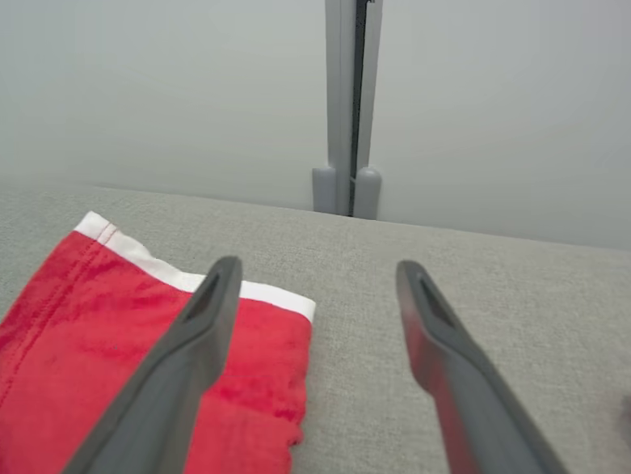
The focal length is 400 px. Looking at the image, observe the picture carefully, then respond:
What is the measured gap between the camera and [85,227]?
0.688 feet

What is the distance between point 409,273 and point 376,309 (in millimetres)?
175

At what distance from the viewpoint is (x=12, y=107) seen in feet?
2.293

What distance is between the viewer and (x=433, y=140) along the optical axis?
1.797ft

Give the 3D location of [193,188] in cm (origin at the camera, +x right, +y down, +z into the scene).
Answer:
(-21.8, -8.7, 71.0)

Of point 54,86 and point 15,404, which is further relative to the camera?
point 54,86

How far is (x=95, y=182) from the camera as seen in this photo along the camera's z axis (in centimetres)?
76.8

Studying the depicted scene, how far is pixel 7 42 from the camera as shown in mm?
609

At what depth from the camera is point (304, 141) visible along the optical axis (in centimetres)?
59.6

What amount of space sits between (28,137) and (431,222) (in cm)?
74.8

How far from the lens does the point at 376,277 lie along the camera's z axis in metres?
0.291

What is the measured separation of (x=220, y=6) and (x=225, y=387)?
482mm

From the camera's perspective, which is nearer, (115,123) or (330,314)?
(330,314)

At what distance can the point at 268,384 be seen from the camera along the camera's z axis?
0.190 metres

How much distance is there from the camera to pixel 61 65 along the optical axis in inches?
24.16

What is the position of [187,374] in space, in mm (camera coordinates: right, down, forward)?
(-24, 26, 73)

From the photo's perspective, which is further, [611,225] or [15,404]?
[611,225]

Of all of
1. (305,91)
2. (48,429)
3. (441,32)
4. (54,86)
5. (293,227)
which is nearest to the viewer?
(48,429)

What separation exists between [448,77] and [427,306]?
0.474 meters

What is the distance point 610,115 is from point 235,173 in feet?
1.744

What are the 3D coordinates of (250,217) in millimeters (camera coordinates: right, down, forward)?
(-58, -18, 358)

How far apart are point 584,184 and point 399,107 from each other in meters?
0.277

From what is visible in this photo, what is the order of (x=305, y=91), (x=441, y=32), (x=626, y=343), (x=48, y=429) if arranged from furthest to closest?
1. (x=305, y=91)
2. (x=441, y=32)
3. (x=626, y=343)
4. (x=48, y=429)
